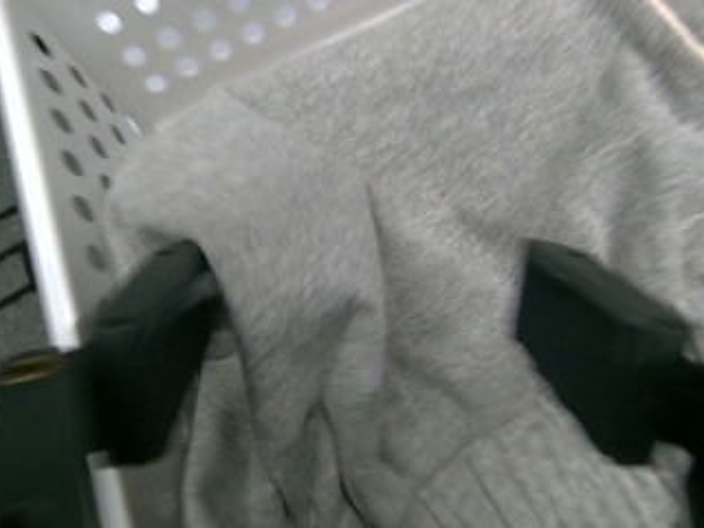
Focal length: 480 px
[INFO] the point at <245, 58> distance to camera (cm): 20
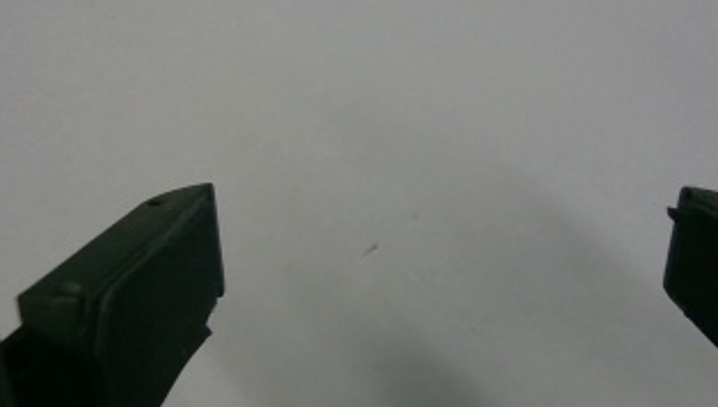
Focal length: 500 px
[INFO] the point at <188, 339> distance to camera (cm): 8
